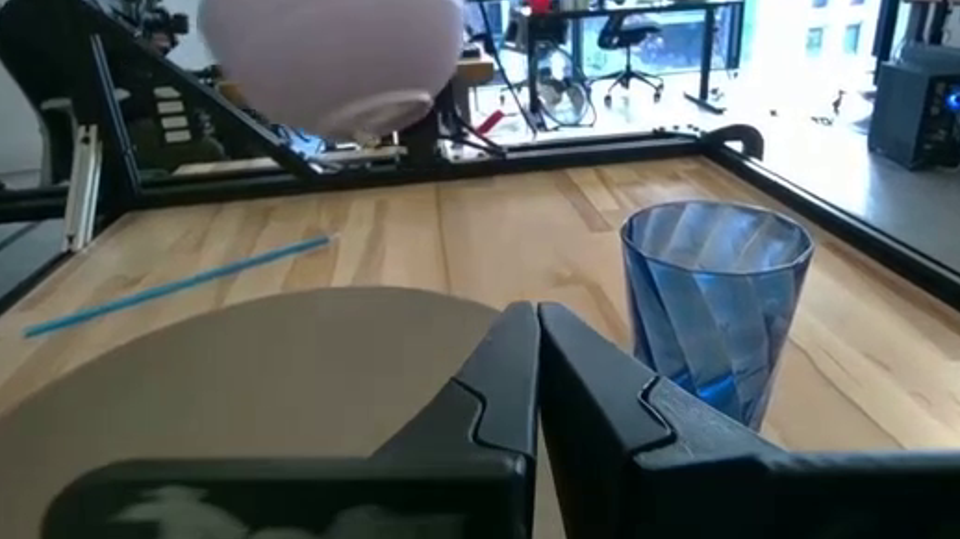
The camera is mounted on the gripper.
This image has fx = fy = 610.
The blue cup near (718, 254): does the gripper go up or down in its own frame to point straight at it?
Down.
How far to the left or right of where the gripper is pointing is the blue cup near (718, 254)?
Right by 108 mm.
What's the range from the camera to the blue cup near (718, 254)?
315 mm.
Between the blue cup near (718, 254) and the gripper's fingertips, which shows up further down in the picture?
The gripper's fingertips.
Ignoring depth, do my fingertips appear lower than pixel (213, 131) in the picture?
Yes.
